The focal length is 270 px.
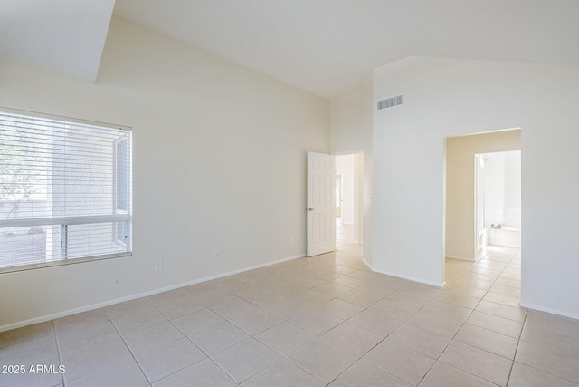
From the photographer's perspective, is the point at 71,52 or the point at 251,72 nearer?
the point at 71,52

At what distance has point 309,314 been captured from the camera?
9.54 ft

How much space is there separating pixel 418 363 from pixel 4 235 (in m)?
3.90

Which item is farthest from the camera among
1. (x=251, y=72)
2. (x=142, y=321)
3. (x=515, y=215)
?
(x=515, y=215)

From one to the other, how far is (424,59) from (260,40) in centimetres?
236

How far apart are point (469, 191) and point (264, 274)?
13.8 ft

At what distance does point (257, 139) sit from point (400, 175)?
2.40 m

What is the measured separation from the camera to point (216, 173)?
4.05m

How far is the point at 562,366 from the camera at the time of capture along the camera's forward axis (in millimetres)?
2072

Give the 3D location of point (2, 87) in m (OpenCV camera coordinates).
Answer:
(-2.73, -1.00, 2.54)

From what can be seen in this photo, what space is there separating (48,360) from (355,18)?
425 centimetres

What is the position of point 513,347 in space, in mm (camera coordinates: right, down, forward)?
(1936, 1330, 2314)

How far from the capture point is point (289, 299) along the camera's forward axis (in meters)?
3.33

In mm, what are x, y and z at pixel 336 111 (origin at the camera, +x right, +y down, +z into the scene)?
(1019, -1801, 5855)

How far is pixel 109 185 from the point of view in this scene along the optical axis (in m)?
3.15

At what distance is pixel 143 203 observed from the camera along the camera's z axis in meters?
3.36

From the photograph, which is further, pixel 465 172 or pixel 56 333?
pixel 465 172

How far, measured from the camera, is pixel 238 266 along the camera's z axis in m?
4.36

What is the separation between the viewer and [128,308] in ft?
9.98

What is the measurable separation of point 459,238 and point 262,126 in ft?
14.5

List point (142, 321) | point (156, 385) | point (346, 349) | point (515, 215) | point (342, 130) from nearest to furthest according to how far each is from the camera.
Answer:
point (156, 385) → point (346, 349) → point (142, 321) → point (342, 130) → point (515, 215)

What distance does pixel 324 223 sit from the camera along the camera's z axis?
5734 millimetres
